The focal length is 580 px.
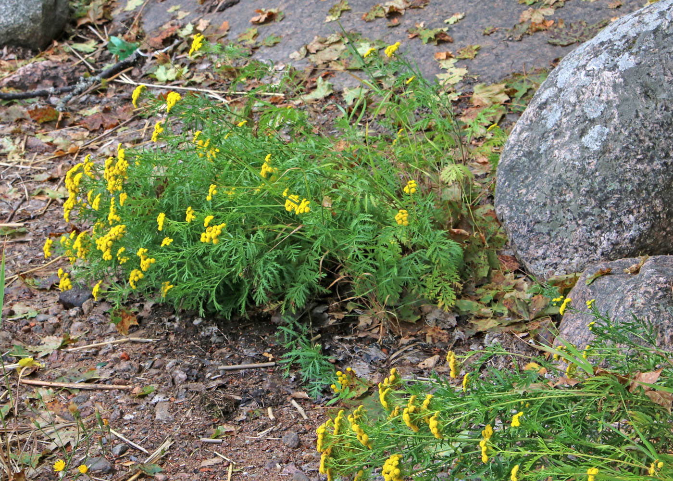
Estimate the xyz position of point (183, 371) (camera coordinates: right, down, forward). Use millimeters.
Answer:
(-810, 693, 3074)

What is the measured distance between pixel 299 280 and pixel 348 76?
2988mm

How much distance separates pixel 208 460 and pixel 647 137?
8.82 ft

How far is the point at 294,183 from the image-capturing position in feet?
10.6

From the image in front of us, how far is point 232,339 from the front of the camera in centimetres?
335

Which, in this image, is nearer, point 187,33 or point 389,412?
point 389,412

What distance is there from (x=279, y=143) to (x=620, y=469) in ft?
7.97

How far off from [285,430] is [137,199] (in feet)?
4.97

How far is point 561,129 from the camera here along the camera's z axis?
3244mm

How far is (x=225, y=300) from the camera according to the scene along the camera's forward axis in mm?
3355

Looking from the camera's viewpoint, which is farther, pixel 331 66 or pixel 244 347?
pixel 331 66

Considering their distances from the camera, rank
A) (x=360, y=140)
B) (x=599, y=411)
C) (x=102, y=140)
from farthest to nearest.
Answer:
(x=102, y=140) → (x=360, y=140) → (x=599, y=411)

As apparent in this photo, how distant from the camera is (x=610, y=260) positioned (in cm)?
313

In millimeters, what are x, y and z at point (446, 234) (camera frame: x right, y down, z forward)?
(639, -38, 3379)

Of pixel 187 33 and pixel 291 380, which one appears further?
pixel 187 33

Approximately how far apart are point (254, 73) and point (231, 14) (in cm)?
285

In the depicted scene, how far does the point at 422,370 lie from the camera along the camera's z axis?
2.99m

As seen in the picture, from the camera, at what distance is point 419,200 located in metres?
3.22

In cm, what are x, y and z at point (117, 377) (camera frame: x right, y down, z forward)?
(-115, 72, 306)

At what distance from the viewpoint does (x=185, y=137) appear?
3.33 metres

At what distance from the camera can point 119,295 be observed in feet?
10.8

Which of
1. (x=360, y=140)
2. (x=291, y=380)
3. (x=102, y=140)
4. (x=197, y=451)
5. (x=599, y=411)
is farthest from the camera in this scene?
(x=102, y=140)

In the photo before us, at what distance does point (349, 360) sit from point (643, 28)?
2389 millimetres
